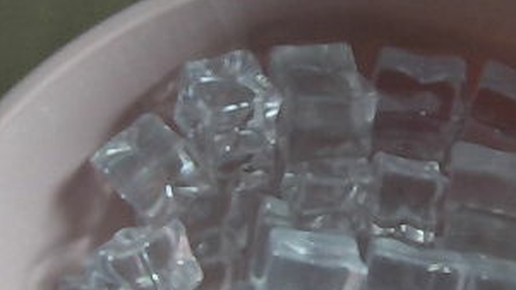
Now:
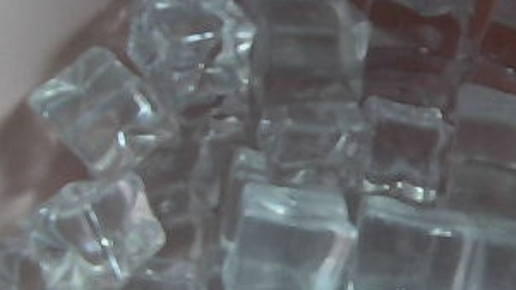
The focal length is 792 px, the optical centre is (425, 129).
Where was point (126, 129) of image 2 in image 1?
[172, 183]
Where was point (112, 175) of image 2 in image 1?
[159, 222]
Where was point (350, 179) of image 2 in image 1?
[361, 223]
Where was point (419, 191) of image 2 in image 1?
[420, 233]
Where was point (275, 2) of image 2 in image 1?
[297, 75]
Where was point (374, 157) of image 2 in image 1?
[381, 204]
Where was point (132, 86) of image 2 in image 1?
[179, 147]
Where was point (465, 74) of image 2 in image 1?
[458, 133]
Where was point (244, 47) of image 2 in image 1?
[271, 113]
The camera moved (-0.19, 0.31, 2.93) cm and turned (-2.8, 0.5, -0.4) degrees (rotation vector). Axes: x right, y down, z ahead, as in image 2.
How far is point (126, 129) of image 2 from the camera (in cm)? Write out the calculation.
Match in image 1: (172, 183)
Lens distortion: small
Without the rotation = (172, 183) rotated by (2.8, -0.5, 0.4) degrees = (165, 143)
Parallax in x = 165 - 126 = 39 px
Pixels from centre = 165 - 425 = -260 px
Depth = (focal length · move right - pixels from centre · move ahead) / parallax = (792 · (-0.19) - (-260) · 2.93) / 39 = (-150.48 - (-761.8)) / 39 = 611.32 / 39 = 15.7 cm
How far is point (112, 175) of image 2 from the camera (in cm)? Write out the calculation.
Match in image 1: (159, 222)
Lens distortion: small
Without the rotation = (159, 222) rotated by (2.8, -0.5, 0.4) degrees = (152, 181)
Parallax in x = 152 - 112 = 40 px
Pixels from centre = 152 - 425 = -273 px
Depth = (focal length · move right - pixels from centre · move ahead) / parallax = (792 · (-0.19) - (-273) · 2.93) / 40 = (-150.48 - (-799.89)) / 40 = 649.41 / 40 = 16.2 cm
